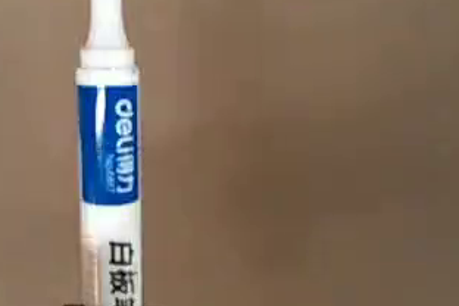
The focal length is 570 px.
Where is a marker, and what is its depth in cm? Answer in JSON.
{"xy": [106, 77], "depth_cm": 12.3}
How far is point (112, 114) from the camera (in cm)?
12.4
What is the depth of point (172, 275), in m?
0.246
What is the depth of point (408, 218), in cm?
23.2
